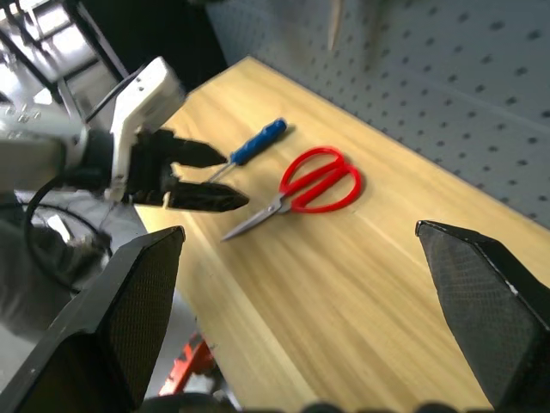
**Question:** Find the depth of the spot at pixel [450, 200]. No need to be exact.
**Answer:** 328 millimeters from the camera.

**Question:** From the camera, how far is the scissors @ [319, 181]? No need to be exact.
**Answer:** Roughly 384 millimeters from the viewpoint.

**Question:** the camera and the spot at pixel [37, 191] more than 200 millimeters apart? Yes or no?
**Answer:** yes

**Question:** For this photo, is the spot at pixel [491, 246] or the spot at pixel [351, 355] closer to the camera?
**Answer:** Pretty sure it's the spot at pixel [491, 246].

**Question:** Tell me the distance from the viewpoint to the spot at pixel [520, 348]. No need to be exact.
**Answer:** Its depth is about 63 millimeters.

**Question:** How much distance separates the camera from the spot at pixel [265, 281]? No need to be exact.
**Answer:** Its depth is about 332 millimeters.

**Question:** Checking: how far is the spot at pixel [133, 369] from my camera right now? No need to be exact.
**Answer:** Estimated at 70 millimeters.

